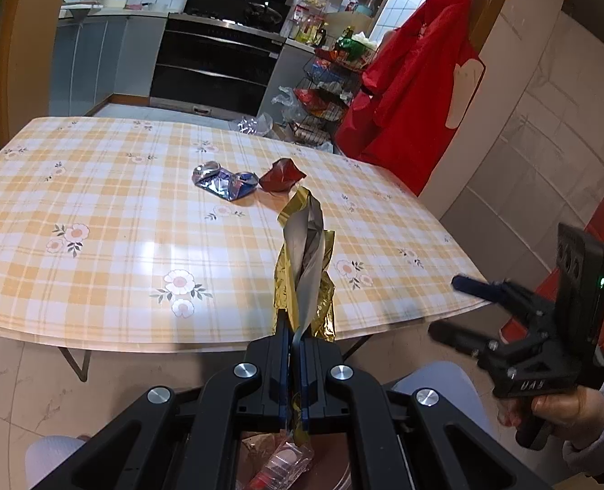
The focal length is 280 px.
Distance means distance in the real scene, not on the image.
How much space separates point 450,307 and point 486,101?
0.852m

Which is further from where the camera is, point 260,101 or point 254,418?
point 260,101

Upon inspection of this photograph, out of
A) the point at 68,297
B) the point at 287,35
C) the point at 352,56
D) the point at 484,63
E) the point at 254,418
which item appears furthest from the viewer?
the point at 287,35

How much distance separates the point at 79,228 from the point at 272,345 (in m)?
0.364

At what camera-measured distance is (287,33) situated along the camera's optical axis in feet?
6.172

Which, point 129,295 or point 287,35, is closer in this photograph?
point 129,295

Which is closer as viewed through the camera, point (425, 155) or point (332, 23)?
point (425, 155)

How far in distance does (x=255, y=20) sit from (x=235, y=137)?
174.4 cm

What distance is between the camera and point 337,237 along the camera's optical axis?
520 millimetres

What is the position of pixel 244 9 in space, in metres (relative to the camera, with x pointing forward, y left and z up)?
(1.608, 0.438, 1.895)

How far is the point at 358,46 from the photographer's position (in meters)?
1.264

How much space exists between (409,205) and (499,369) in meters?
0.732

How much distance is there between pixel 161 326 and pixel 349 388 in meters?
0.261

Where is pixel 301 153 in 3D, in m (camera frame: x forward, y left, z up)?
(0.754, 0.001, 0.256)

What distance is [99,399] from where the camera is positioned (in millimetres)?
494

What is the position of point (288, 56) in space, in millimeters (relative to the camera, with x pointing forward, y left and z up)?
(1731, 86, 1405)

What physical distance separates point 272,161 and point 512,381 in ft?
2.086

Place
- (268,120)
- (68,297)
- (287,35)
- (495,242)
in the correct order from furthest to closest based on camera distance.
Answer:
1. (287,35)
2. (268,120)
3. (495,242)
4. (68,297)

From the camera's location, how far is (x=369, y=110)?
0.979m

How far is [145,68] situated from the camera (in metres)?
1.540

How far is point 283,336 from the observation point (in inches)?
3.95

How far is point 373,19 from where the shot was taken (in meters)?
1.392

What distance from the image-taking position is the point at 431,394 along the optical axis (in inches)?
2.58
